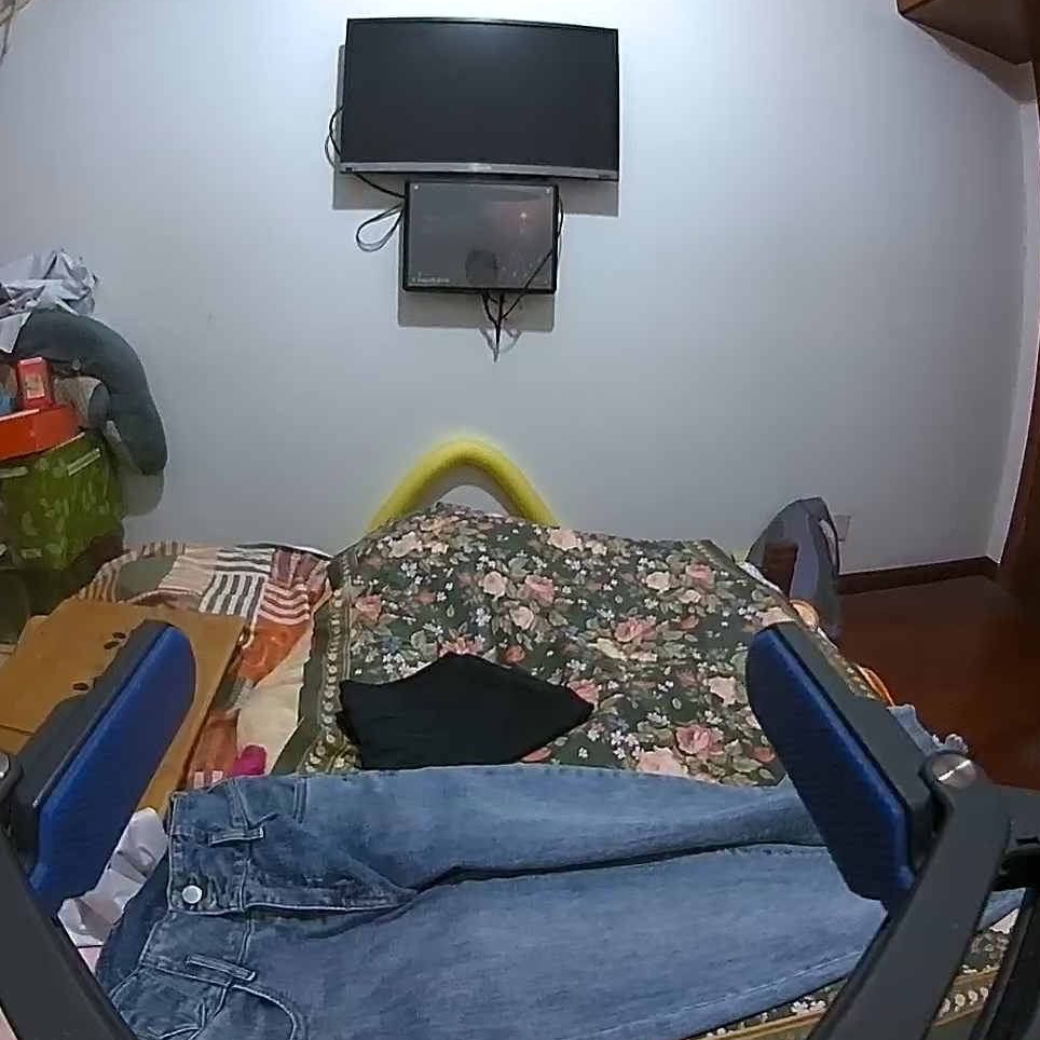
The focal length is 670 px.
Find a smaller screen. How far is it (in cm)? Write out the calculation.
Location: (480, 235)
Edges: (402, 233), (556, 240)
Span in the image = √((556 - 402)² + (240 - 233)²) = 154 px
True span ≈ 39.9 cm
Distance from the camera = focal length · true span / span in the image = 670 · 39.9 / 154 = 173.6 cm
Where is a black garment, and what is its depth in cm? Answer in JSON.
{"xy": [456, 710], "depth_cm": 72.8}
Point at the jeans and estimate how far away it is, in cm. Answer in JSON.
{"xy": [467, 910], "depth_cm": 38.2}
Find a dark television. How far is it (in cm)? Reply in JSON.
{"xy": [480, 97], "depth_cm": 157.5}
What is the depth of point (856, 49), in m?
1.621
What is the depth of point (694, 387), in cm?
185.5
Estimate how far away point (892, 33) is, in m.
1.608
